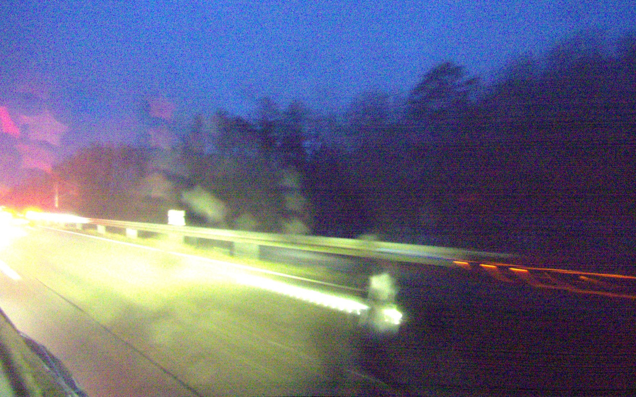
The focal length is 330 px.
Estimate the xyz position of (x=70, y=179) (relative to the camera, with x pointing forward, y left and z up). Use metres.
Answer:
(76.98, 56.51, 4.04)

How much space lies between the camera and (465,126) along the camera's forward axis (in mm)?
35282

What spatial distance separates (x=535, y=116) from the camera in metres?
25.0

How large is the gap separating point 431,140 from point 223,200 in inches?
1503

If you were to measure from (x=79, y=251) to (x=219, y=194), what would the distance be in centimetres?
5437

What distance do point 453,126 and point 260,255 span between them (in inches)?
972

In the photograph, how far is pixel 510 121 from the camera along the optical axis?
113 feet

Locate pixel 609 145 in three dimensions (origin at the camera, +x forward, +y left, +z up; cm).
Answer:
(2722, -2447, 416)

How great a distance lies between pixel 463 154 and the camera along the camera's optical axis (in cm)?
2729

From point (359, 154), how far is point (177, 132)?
30.7 meters

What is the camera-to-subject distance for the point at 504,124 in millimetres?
33755

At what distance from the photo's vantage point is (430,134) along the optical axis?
3604 cm

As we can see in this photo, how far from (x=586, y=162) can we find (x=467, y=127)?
44.8ft

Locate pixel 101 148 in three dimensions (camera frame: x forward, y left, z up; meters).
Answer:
(77.36, 49.51, 11.22)

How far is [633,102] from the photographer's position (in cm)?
2031

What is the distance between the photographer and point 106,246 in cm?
1180

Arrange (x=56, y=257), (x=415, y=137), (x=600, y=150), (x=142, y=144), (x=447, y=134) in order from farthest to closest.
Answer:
1. (x=142, y=144)
2. (x=415, y=137)
3. (x=447, y=134)
4. (x=600, y=150)
5. (x=56, y=257)

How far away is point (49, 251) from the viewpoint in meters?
10.6

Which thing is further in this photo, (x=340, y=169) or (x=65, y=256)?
(x=340, y=169)

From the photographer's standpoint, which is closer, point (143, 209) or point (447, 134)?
point (447, 134)

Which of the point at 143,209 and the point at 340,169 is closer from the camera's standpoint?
the point at 340,169

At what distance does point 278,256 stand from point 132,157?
212 ft

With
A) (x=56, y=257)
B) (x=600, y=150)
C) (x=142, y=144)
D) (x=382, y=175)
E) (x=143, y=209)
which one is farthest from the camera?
(x=143, y=209)
